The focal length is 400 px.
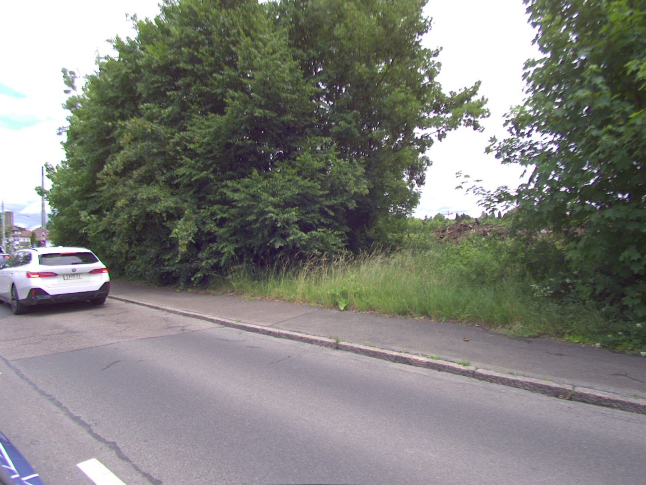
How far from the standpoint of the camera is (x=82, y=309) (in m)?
9.77

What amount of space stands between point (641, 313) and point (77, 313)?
10.5 metres

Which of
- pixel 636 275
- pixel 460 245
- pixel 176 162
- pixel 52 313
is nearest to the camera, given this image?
pixel 636 275

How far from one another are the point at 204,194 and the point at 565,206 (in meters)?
9.36

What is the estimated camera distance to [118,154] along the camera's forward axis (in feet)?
45.5

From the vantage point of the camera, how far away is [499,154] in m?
7.81

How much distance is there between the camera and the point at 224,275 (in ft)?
40.0

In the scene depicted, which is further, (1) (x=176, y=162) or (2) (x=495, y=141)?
(1) (x=176, y=162)

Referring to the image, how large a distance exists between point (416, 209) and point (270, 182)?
4888 mm

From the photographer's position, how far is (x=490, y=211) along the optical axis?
725 centimetres

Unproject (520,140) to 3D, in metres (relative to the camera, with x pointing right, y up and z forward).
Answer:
(3.83, 1.93, 7.88)

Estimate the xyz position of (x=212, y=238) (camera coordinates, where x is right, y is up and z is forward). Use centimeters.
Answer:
(-321, 12, 1167)

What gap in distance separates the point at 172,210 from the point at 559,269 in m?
9.68

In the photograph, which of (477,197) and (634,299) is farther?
(477,197)

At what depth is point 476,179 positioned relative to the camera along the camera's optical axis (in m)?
7.19

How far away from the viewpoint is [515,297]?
681 centimetres

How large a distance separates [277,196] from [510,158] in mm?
5541

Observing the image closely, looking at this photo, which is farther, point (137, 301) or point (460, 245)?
point (460, 245)

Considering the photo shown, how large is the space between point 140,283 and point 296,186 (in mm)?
7215

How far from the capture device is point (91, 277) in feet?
29.3

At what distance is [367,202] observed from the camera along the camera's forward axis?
13.8 metres

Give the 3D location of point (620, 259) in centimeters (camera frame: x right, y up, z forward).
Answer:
(394, -22, 540)

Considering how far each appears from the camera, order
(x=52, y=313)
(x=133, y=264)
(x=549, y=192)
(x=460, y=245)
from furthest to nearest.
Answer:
(x=133, y=264)
(x=460, y=245)
(x=52, y=313)
(x=549, y=192)
